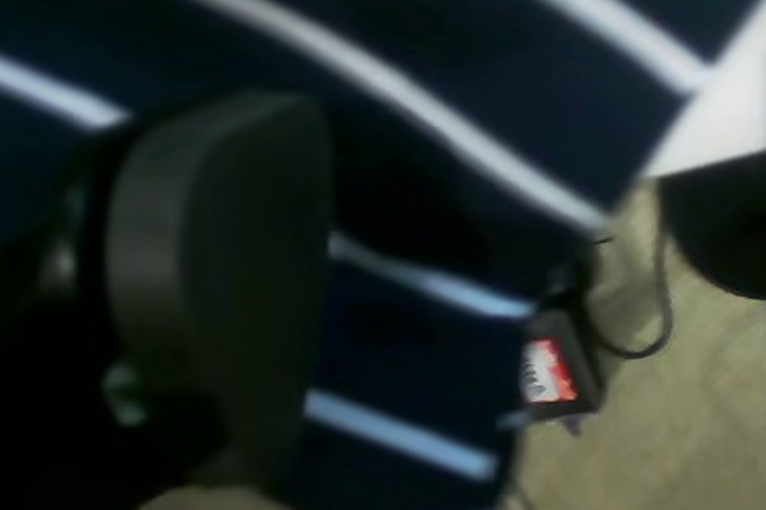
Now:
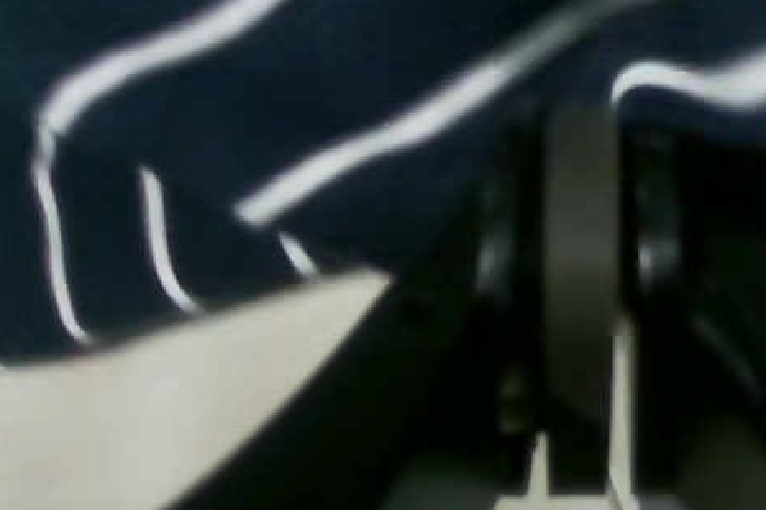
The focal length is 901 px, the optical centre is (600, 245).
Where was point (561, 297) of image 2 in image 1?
moved
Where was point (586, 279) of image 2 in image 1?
moved
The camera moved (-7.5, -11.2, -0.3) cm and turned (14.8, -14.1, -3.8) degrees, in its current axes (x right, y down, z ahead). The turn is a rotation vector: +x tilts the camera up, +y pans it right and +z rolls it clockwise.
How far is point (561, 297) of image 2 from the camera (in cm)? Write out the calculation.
Same point in image 1: it moved, so can't triangulate
Depth: about 9.2 cm
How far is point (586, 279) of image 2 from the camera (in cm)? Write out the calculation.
Same point in image 1: it moved, so can't triangulate
Depth: about 9.2 cm
